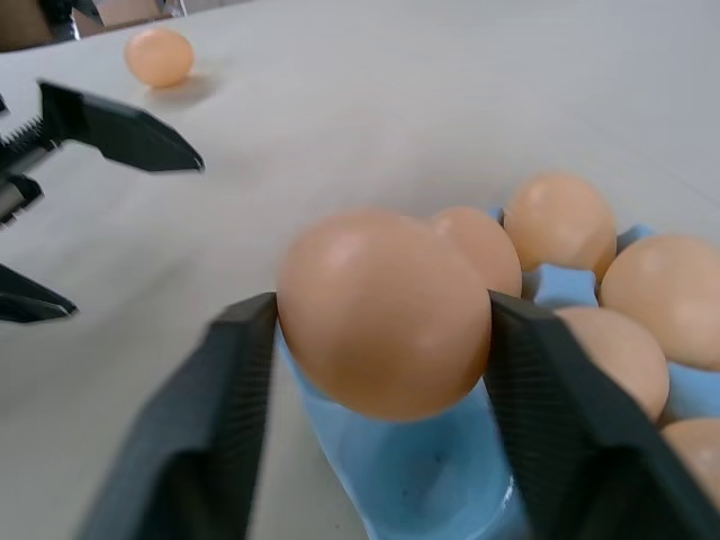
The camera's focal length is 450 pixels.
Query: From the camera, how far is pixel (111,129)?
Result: 19.7 cm
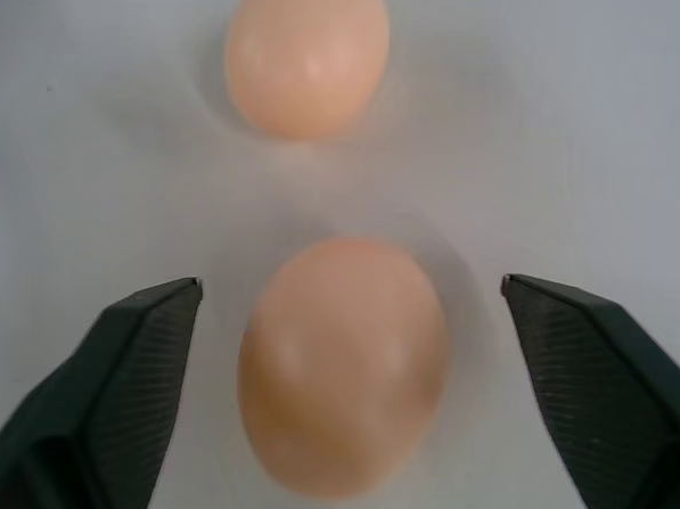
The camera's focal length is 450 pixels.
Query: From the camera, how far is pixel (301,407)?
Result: 7.7 cm
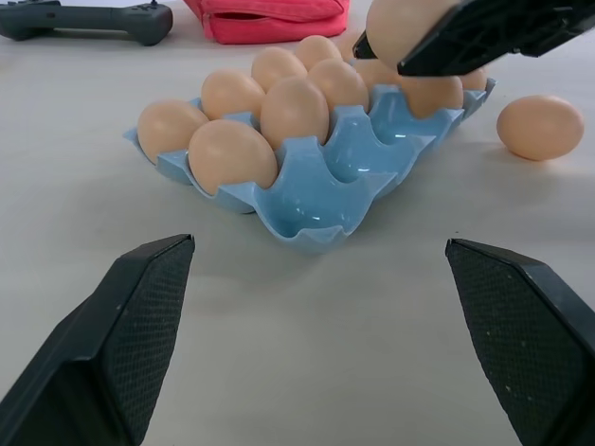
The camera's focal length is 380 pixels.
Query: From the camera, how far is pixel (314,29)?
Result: 45.1 cm
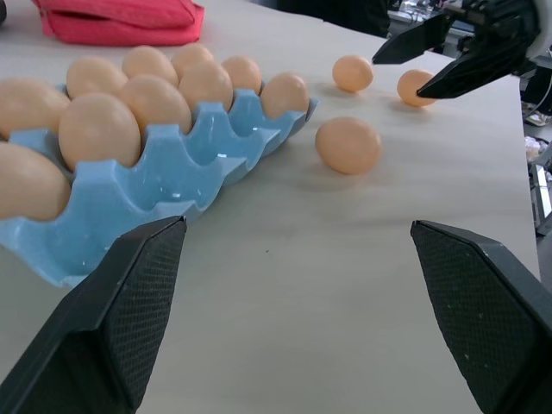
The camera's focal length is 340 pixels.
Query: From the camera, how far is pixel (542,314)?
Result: 5.7 cm
